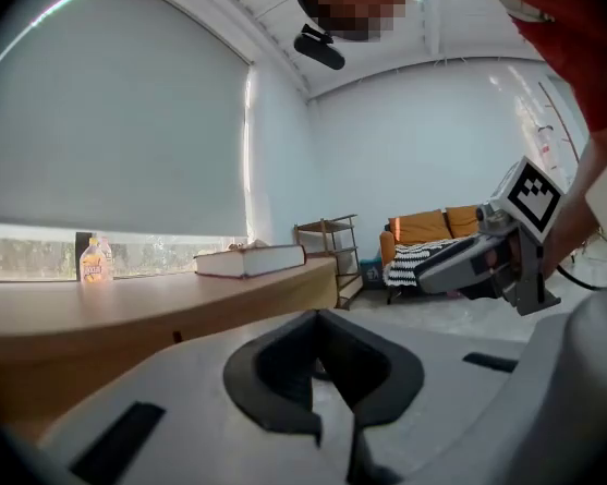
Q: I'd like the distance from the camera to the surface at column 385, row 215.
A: Close to 64.4 in.
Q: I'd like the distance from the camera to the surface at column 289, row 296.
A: Close to 10.3 in.
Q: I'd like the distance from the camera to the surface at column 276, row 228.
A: Close to 43.9 in.
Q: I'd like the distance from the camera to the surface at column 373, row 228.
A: Close to 67.0 in.
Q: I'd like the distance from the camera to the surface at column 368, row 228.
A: Close to 67.8 in.
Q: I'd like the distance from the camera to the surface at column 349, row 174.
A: Close to 68.9 in.
